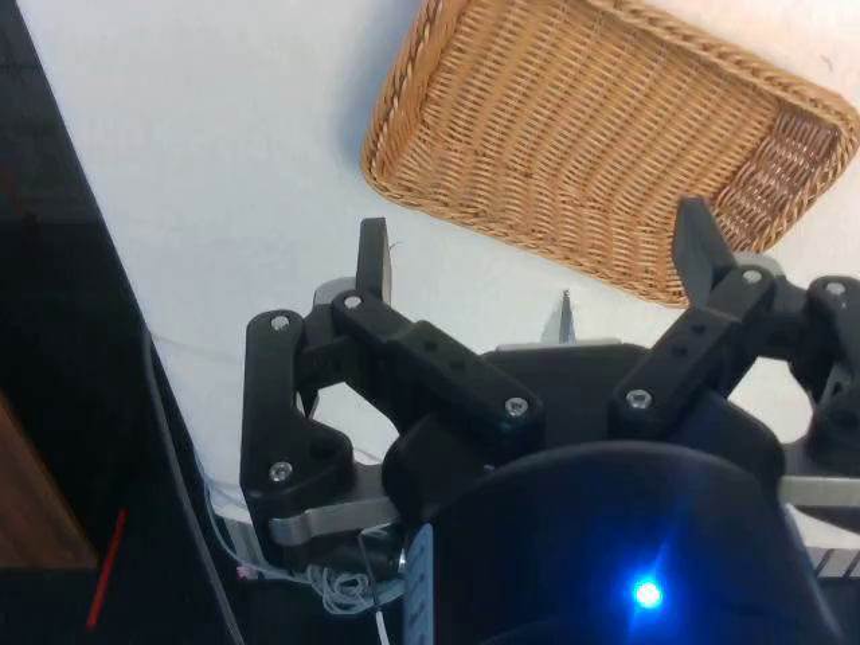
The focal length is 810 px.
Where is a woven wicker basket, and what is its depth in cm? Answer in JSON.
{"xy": [578, 108], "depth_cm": 56.9}
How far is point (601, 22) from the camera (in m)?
0.527
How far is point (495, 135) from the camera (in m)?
0.585
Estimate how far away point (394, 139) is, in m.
0.549
